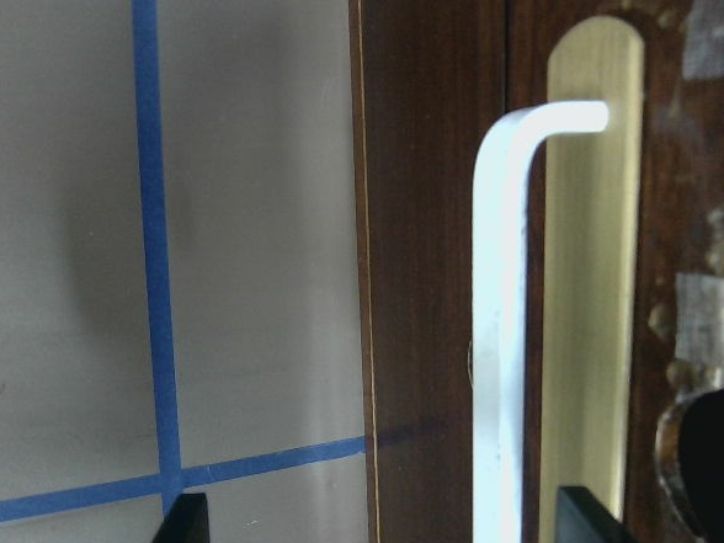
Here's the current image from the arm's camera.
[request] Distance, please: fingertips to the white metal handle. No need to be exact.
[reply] 4 inches
